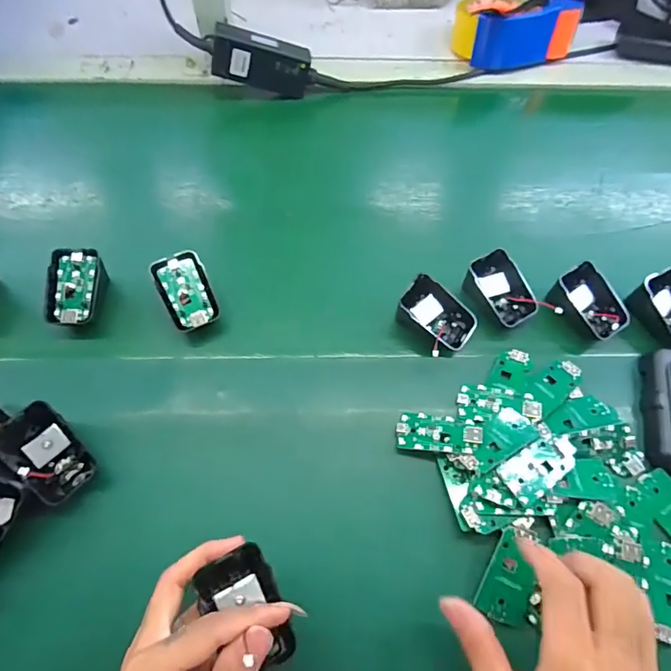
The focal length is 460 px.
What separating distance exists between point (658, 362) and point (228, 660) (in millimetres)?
394

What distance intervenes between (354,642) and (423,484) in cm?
11.7

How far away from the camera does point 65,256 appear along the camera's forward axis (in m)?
0.404

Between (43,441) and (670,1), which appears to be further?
(670,1)

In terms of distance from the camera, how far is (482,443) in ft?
1.134

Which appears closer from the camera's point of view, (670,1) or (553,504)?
(553,504)

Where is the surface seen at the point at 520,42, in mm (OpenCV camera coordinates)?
(246, -390, 606)

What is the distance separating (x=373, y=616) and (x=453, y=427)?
0.146 m

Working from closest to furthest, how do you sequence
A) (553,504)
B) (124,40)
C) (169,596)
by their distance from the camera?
(169,596) < (553,504) < (124,40)

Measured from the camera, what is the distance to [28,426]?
330mm

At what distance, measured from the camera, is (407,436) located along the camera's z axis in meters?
0.359

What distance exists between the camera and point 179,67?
0.601m

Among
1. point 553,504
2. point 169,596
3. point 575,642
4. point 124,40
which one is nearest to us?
point 575,642

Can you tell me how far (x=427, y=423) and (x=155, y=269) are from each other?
271mm

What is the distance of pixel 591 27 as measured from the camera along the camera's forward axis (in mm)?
669

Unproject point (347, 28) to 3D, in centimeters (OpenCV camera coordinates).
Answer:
(1.8, -46.0, 68.1)

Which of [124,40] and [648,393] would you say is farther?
[124,40]

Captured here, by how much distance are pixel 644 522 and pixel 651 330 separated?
0.566 feet

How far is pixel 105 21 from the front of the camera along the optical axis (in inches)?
27.23

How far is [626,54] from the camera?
25.47 inches

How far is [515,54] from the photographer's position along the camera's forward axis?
61.9 centimetres

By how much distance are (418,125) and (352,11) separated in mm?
216

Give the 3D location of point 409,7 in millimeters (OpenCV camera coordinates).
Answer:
(113, -501, 696)
